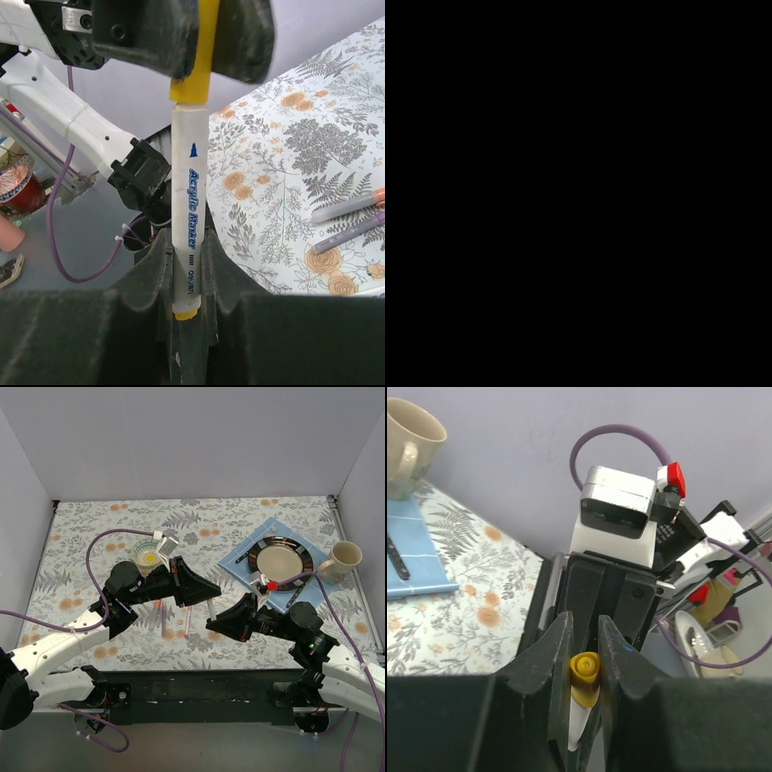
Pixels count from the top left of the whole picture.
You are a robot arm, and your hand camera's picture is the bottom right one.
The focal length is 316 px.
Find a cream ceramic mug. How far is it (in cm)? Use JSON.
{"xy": [404, 445], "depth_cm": 45.9}
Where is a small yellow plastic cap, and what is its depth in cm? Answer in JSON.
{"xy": [585, 669], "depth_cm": 11.3}
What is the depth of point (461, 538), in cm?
59.3
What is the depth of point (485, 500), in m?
0.689
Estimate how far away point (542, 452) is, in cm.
62.1
